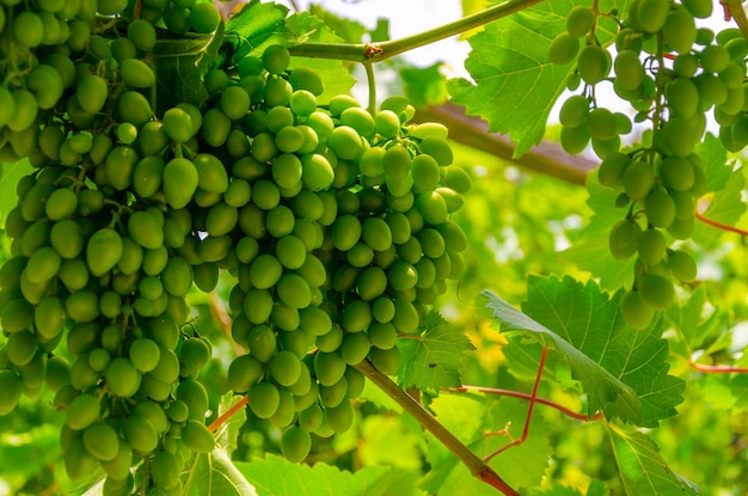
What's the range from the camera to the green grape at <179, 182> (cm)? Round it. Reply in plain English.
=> The camera's distance to the green grape at <179, 182> comes out to 46 cm.
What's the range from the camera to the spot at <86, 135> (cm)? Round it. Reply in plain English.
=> The camera's distance to the spot at <86, 135> comes out to 47 cm.
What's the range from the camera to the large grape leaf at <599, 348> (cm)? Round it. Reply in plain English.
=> The camera's distance to the large grape leaf at <599, 348> comes out to 70 cm.
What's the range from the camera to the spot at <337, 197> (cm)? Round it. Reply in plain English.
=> The camera's distance to the spot at <337, 197> comes out to 52 cm.
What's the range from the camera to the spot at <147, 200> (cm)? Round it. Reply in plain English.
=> The camera's distance to the spot at <147, 200> comes out to 47 cm.
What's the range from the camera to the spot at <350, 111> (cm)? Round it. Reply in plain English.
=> The camera's distance to the spot at <350, 111> comes out to 52 cm.
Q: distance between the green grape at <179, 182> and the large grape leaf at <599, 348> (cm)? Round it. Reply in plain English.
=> The distance from the green grape at <179, 182> to the large grape leaf at <599, 348> is 31 cm.
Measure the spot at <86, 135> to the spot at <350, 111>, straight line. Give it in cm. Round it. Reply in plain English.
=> As the crow flies, the spot at <86, 135> to the spot at <350, 111> is 11 cm.
